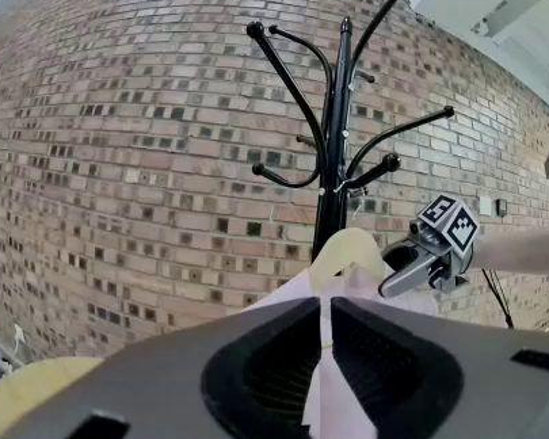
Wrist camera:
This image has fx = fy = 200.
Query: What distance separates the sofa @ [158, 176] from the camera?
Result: I can't tell, because I don't see any sofa.
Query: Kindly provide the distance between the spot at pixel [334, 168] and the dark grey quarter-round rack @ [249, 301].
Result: I can't see the dark grey quarter-round rack here.
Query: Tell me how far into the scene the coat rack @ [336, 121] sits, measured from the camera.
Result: The camera depth at the coat rack @ [336, 121] is 30.5 centimetres.
